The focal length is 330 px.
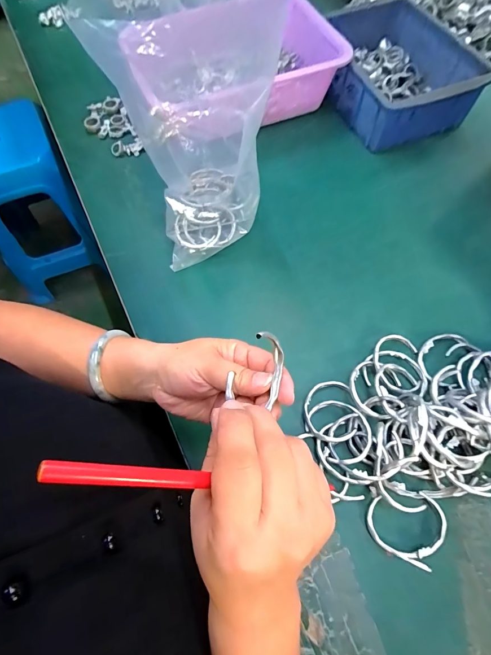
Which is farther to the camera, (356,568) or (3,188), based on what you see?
(3,188)

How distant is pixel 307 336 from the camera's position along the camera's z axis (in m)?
0.396

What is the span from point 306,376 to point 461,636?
0.255 m

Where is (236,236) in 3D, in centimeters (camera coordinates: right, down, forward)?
(-1.2, -11.0, 42.6)

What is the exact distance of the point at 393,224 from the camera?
0.475 metres

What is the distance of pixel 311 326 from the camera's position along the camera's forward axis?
40.4 centimetres

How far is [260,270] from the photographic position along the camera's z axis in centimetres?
43.6

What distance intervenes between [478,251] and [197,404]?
1.386 feet

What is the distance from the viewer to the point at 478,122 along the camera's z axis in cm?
56.7

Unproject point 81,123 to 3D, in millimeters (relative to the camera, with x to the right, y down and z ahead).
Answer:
(-265, -322, 552)

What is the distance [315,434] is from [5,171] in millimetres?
1050

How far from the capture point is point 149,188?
0.497m

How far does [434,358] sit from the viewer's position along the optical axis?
37.6cm

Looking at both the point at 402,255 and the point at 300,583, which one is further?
the point at 402,255

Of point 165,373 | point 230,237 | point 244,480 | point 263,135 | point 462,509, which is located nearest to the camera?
point 244,480

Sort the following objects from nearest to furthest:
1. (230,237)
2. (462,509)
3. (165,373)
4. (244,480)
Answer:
(244,480) → (165,373) → (462,509) → (230,237)

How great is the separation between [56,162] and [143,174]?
0.606 m

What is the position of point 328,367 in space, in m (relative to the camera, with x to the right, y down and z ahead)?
(0.094, 0.048, 0.375)

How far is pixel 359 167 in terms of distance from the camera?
0.529m

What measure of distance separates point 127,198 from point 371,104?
376mm

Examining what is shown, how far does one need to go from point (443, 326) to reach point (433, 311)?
0.072ft

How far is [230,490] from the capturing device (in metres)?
0.137

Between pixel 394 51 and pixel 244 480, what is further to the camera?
pixel 394 51
